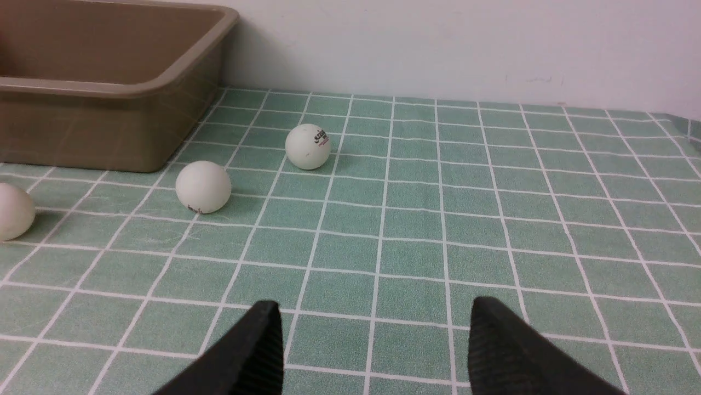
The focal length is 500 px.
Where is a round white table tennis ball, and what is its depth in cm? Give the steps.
Location: (203, 182)
Endpoints: (178, 174), (228, 199)
Apparent size = √((228 − 178)² + (199 − 174)²) = 56 px
Real size ≈ 4.0 cm
Distance from the camera = focal length × real size ÷ apparent size = 500 × 4.0 ÷ 56 = 35.7 cm
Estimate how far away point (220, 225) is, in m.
0.373
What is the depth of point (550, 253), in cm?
36.4
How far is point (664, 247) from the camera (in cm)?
37.6
